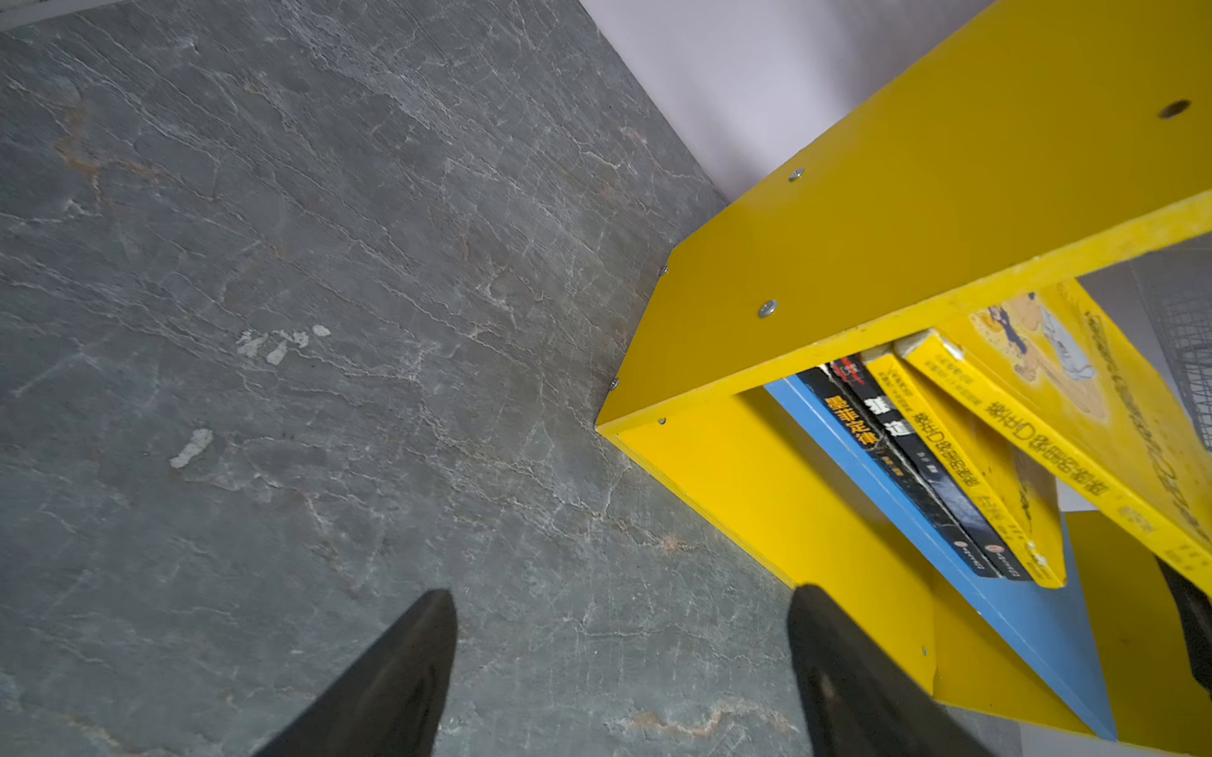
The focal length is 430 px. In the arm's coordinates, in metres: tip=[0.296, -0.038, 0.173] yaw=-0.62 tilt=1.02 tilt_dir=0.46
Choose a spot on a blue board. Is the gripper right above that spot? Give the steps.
Blue board: at (1041, 621)
Going straight down, the gripper lands at: (409, 586)
Gap right in the image ≈ 0.429 m
Gap up in the image ≈ -0.036 m
Image right, in the arm's axes = (cos(yaw), sin(yaw)) = (cos(-0.62), sin(-0.62)) = (0.814, -0.581)
Image up, in the arm's axes = (-sin(yaw), cos(yaw)) = (0.581, 0.814)
Move = gap right × image right + gap up × image up = 0.429 × (0.814, -0.581) + (-0.036) × (0.581, 0.814) = (0.328, -0.279) m
Goal = tip + move = (0.296, -0.038) + (0.328, -0.279) = (0.624, -0.317) m
Distance to move = √(0.328² + (-0.279)²) = 0.431 m
Lined up (within 0.02 m)? 0.431 ≥ 0.02, so no
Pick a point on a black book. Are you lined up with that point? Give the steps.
Black book: at (831, 392)
Going straight down, the gripper lands at: (409, 586)
Gap right in the image ≈ 0.136 m
Gap up in the image ≈ 0.079 m
Image right, in the arm's axes = (cos(yaw), sin(yaw)) = (cos(-0.62), sin(-0.62)) = (0.814, -0.581)
Image up, in the arm's axes = (-sin(yaw), cos(yaw)) = (0.581, 0.814)
Move = gap right × image right + gap up × image up = 0.136 × (0.814, -0.581) + 0.079 × (0.581, 0.814) = (0.157, -0.015) m
Goal = tip + move = (0.296, -0.038) + (0.157, -0.015) = (0.453, -0.053) m
Distance to move = √(0.157² + (-0.015)²) = 0.158 m
Lined up (within 0.02 m)? 0.158 ≥ 0.02, so no
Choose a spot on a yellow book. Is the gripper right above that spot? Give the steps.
Yellow book: at (1033, 361)
Going straight down, the gripper lands at: (409, 586)
Gap right in the image ≈ 0.199 m
Gap up in the image ≈ 0.088 m
Image right, in the arm's axes = (cos(yaw), sin(yaw)) = (cos(-0.62), sin(-0.62)) = (0.814, -0.581)
Image up, in the arm's axes = (-sin(yaw), cos(yaw)) = (0.581, 0.814)
Move = gap right × image right + gap up × image up = 0.199 × (0.814, -0.581) + 0.088 × (0.581, 0.814) = (0.213, -0.044) m
Goal = tip + move = (0.296, -0.038) + (0.213, -0.044) = (0.509, -0.082) m
Distance to move = √(0.213² + (-0.044)²) = 0.217 m
Lined up (within 0.02 m)? 0.217 ≥ 0.02, so no
